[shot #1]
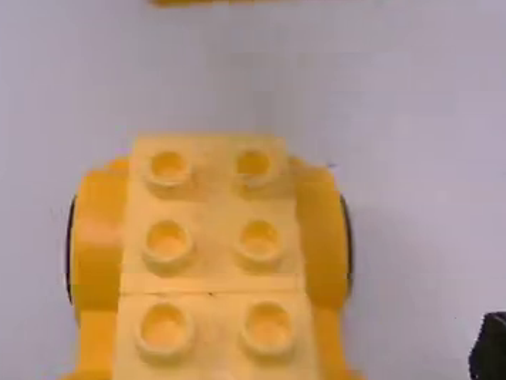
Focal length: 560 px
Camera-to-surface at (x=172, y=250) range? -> 3.9 in
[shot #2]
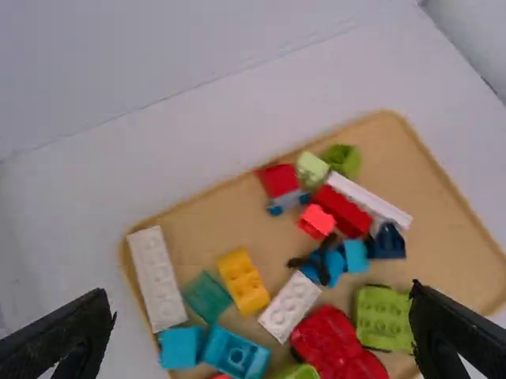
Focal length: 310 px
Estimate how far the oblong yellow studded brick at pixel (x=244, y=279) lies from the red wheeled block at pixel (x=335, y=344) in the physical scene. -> 4.1 in
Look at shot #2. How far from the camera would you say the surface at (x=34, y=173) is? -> 13.0 in
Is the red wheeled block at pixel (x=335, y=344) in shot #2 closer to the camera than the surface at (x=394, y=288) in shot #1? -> no
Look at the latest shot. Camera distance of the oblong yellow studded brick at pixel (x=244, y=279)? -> 11.8 in
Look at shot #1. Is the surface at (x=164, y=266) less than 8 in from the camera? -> yes
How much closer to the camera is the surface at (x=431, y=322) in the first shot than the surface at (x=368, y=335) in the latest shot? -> 6.0 in
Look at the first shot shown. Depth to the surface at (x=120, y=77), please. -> 7.3 in
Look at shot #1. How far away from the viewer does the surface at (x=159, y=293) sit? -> 3.7 in
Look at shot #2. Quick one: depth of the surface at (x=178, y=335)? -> 10.6 in
